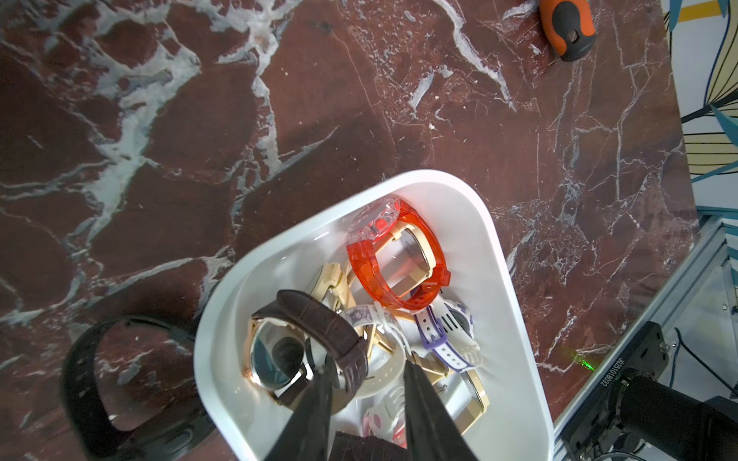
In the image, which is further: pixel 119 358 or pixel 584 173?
pixel 584 173

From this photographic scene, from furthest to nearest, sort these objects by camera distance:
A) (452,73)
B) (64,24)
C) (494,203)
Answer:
1. (494,203)
2. (452,73)
3. (64,24)

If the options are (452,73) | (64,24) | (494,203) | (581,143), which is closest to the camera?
(64,24)

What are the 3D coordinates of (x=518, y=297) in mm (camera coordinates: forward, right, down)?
(257, 149, 63)

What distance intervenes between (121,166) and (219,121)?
55 mm

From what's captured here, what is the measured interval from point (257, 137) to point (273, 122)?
0.53 inches

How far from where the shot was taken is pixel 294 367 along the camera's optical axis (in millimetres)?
129

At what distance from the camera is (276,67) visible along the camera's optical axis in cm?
16.4

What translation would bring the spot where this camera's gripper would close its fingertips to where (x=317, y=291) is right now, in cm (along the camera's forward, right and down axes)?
(5.1, -2.9, -1.8)

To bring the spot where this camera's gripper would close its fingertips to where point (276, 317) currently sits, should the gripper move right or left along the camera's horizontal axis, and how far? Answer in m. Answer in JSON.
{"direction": "left", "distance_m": 0.045}

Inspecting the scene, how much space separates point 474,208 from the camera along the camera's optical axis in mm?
147

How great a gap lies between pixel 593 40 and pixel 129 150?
0.36 metres

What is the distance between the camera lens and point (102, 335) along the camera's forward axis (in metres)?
0.14

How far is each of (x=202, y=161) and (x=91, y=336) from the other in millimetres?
101

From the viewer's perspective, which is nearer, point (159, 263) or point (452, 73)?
point (159, 263)

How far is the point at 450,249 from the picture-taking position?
0.617ft

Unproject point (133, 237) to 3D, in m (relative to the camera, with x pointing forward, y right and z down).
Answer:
(0.144, -0.132, 0.004)

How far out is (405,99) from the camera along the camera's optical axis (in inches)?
7.76

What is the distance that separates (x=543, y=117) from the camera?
0.825 ft

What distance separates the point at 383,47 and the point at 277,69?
0.08 meters

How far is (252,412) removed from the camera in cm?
12.2

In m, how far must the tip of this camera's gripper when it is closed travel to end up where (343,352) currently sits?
0.03

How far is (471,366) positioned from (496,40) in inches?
9.89

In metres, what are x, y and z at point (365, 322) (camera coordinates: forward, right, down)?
(0.152, -0.002, 0.051)

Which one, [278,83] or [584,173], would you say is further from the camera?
[584,173]

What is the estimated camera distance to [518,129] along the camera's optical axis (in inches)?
9.48

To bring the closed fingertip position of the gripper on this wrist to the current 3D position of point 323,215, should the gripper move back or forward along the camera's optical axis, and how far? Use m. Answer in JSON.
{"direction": "forward", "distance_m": 0.021}
